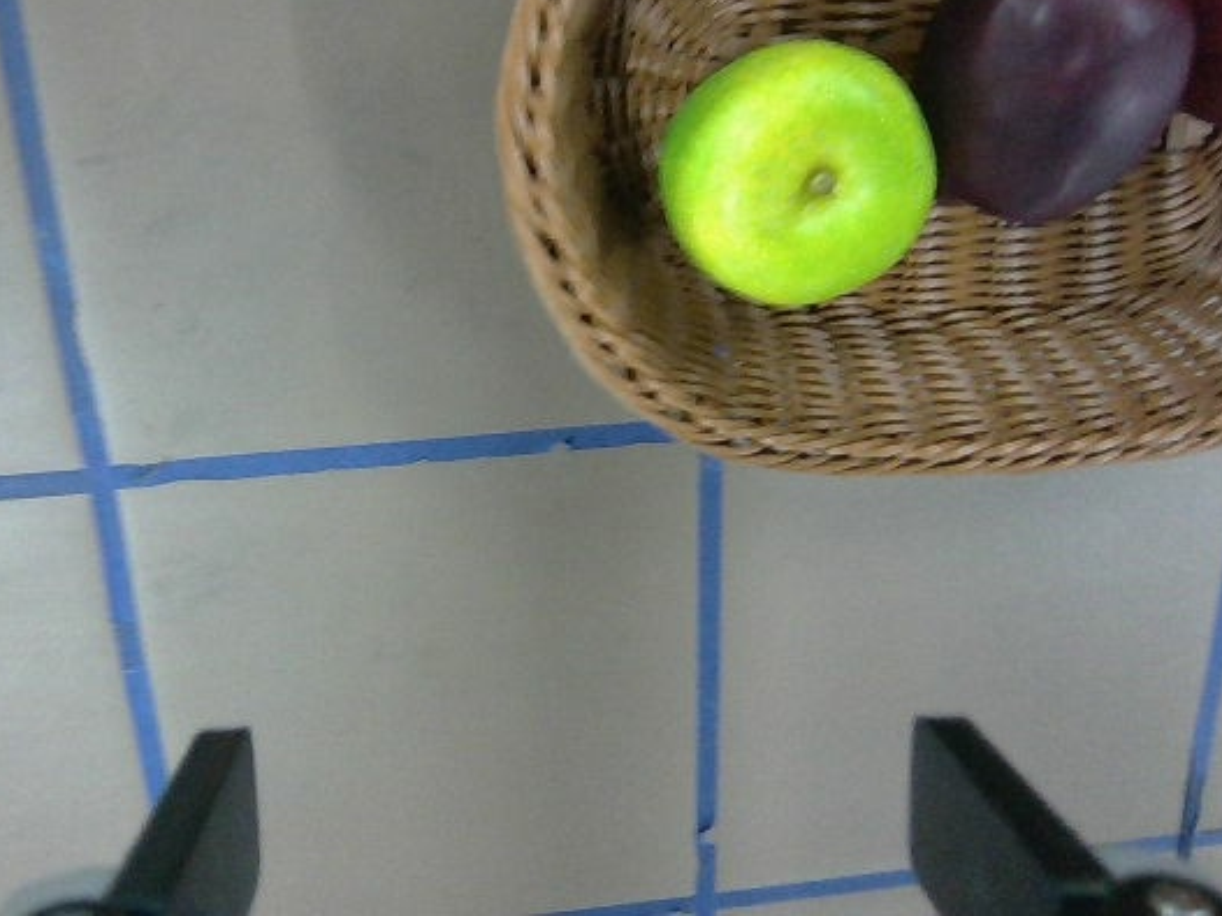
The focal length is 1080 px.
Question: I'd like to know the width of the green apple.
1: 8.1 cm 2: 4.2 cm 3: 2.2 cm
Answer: 1

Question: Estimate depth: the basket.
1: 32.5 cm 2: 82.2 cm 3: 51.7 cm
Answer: 1

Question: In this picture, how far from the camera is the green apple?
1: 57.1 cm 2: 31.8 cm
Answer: 2

